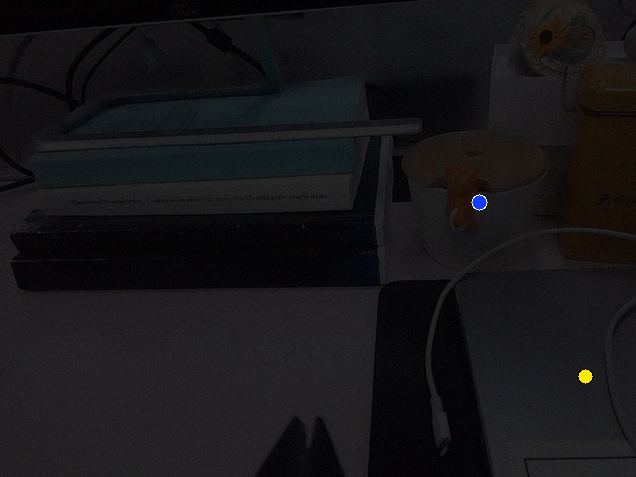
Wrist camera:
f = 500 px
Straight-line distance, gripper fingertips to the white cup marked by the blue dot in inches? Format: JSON {"result_in": 10.4}
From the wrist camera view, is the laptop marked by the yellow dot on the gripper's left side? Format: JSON {"result": false}
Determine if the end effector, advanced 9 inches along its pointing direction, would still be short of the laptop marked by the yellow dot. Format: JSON {"result": false}
